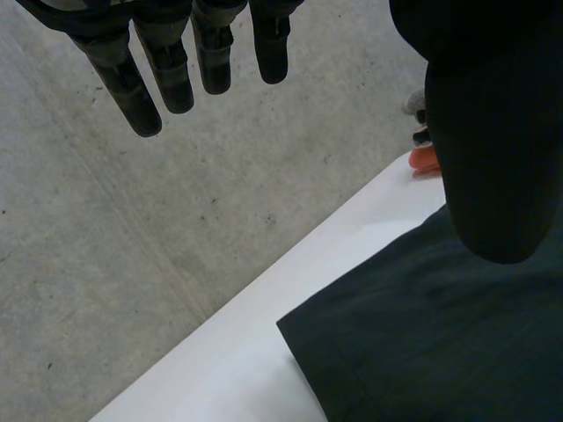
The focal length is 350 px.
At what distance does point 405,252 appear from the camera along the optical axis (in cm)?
38.3

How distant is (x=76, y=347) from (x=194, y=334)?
0.174 m

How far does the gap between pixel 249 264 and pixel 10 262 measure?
368 millimetres

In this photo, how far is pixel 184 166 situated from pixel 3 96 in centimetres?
27.6

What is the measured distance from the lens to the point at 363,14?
0.906 metres

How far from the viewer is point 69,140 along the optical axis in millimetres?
538

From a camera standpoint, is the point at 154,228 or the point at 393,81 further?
the point at 393,81

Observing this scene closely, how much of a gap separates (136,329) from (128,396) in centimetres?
9.7

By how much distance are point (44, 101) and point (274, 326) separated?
48.5 cm

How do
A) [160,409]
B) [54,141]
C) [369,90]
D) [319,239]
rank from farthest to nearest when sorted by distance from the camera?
[369,90] → [319,239] → [54,141] → [160,409]

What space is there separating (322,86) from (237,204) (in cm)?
36.2

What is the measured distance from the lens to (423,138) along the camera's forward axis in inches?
22.03

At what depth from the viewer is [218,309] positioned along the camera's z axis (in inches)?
24.47

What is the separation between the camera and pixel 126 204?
567mm

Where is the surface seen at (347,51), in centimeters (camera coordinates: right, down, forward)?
(16.4, -40.8, 86.1)

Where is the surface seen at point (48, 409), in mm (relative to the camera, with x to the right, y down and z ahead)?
(-330, 276, 484)

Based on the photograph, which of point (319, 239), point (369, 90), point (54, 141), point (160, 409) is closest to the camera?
point (160, 409)

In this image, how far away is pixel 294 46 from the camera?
30.69 inches

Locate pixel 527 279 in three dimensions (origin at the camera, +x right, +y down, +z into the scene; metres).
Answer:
(0.186, 0.050, 0.260)

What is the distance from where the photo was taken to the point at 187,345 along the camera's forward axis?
0.552 m

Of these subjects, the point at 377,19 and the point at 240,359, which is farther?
the point at 377,19

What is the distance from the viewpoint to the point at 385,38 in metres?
0.938

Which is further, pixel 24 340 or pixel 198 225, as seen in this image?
pixel 198 225
